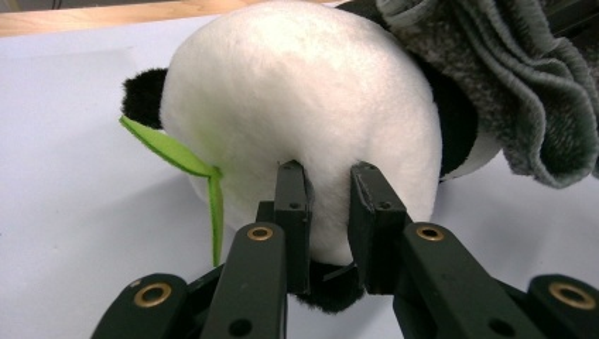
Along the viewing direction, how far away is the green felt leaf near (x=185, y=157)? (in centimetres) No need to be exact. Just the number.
11

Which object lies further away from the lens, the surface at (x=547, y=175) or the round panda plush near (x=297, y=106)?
surface at (x=547, y=175)

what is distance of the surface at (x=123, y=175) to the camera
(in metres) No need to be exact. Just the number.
0.19

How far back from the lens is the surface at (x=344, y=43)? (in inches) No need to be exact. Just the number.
5

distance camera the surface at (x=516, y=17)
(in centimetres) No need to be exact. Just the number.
13

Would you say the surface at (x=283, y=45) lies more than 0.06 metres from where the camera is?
yes

